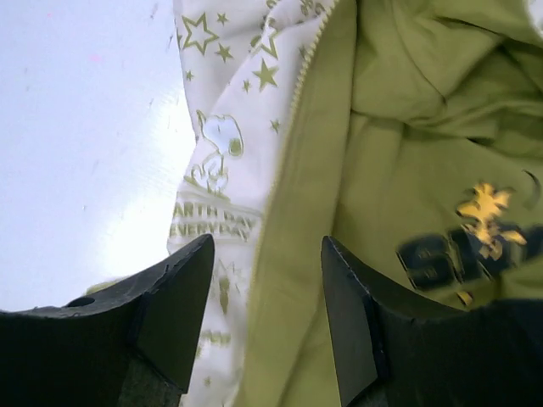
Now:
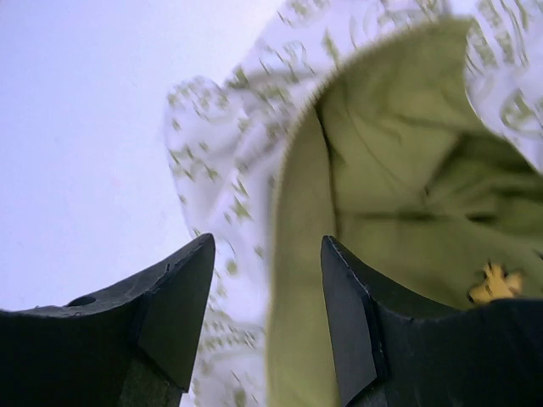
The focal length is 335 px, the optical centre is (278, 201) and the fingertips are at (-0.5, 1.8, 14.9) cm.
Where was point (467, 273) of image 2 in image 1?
[458, 189]
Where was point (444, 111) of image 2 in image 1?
[493, 11]
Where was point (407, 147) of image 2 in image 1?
[441, 49]
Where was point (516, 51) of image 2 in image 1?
out of view
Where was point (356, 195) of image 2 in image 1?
[377, 93]
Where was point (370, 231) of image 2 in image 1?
[378, 139]
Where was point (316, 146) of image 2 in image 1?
[346, 36]
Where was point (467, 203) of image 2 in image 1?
[479, 117]
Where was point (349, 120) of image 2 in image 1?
[389, 7]
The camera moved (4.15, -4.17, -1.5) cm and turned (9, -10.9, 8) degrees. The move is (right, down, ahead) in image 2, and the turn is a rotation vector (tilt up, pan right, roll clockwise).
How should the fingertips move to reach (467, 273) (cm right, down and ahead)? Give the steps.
Match in image 1: (458, 189)
Lens distortion: small
Corrected for the turn = (458, 189) rotated by (-9, 10.9, -8) degrees = (551, 210)
Shift in x = 551 − 467 = 84 px
Pixels from centre = 551 − 278 = 273 px
Depth = (focal length × move right − pixels from centre × move ahead) ÷ shift = (335 × 4.15 − 273 × (-1.5)) ÷ 84 = (1390.25 − (-409.5)) ÷ 84 = 1799.75 ÷ 84 = 21.4 cm
Right of the camera ≈ 12.2 cm
Down from the camera ≈ 4.7 cm
From the fingertips = (right, down, depth) − fingertips = (12.2, 4.7, 21.4) − (-0.5, 1.8, 14.9) = (12.7, 2.9, 6.5) cm
Is that point where the fingertips would close? no
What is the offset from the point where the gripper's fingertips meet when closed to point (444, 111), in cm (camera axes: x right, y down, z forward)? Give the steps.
Match in image 1: (493, 11)
Lens distortion: small
Corrected for the turn = (493, 11) rotated by (-9, 10.9, -8) degrees = (543, 21)
Shift in x = 543 − 444 = 99 px
Pixels from centre = 543 − 278 = 265 px
Depth = (focal length × move right − pixels from centre × move ahead) ÷ shift = (335 × 4.15 − 265 × (-1.5)) ÷ 99 = (1390.25 − (-397.5)) ÷ 99 = 1787.75 ÷ 99 = 18.1 cm
Right of the camera = (x − centre x) × depth ÷ focal length = (444 − 278) × 18.1 ÷ 335 = 9.0 cm
Down from the camera = (y − centre y) × depth ÷ focal length = (111 − 201) × 18.1 ÷ 335 = -4.9 cm
From the fingertips = (right, down, depth) − fingertips = (9.0, -4.9, 18.1) − (-0.5, 1.8, 14.9) = (9.5, -6.7, 3.2) cm
Is that point where the fingertips would close? no
